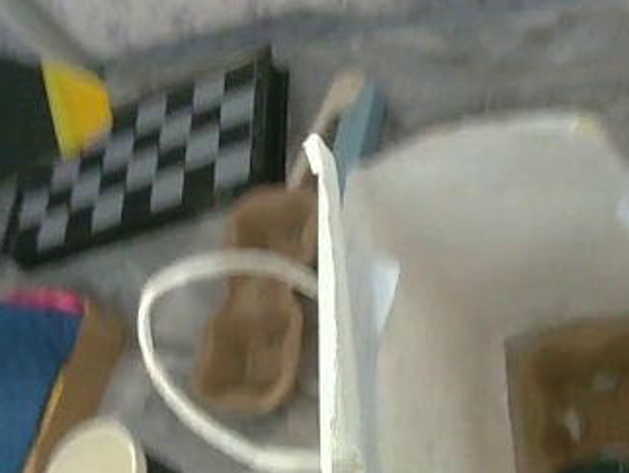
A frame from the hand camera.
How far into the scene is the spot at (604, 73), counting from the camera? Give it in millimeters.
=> 656
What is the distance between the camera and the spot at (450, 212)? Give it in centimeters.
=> 39.7
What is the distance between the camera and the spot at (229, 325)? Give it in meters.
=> 0.674
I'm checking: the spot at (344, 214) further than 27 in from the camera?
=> No
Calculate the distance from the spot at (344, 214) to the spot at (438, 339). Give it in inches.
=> 4.5
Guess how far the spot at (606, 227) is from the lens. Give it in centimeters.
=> 39.7
